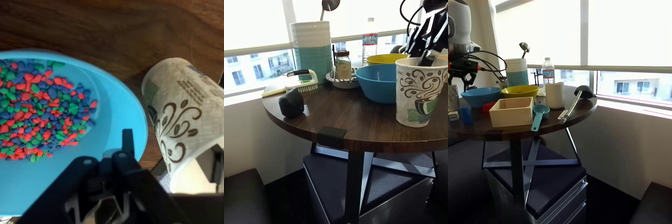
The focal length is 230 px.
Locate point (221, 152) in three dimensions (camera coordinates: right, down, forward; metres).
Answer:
(0.063, 0.023, 0.128)

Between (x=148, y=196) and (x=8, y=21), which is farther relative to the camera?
(x=8, y=21)

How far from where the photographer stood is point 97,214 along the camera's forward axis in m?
0.39

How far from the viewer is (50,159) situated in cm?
25.6

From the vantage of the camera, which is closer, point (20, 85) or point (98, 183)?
point (98, 183)

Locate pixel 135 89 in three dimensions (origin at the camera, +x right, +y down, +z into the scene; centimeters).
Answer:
(2.4, -2.4, 23.7)

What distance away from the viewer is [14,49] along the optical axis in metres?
0.18

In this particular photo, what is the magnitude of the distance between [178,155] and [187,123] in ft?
0.07

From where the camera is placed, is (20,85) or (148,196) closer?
(148,196)

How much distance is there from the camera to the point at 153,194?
8.6 cm

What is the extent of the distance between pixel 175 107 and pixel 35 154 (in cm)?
16.0

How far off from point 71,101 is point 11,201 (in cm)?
11.5

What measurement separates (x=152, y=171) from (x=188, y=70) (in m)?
0.21

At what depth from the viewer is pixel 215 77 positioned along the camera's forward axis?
9.87 inches

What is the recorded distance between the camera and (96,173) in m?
0.12

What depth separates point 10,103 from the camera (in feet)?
0.66

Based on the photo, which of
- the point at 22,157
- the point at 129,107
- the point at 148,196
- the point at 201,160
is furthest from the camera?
the point at 22,157

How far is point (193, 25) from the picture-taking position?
0.662 ft

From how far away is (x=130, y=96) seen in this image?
0.497 feet

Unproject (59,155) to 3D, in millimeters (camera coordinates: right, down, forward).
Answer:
(-58, 49, 256)

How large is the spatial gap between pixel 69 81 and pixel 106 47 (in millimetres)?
45

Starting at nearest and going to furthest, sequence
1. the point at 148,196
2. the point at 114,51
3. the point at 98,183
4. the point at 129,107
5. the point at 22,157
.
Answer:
1. the point at 148,196
2. the point at 98,183
3. the point at 129,107
4. the point at 114,51
5. the point at 22,157

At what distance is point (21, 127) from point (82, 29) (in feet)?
0.34
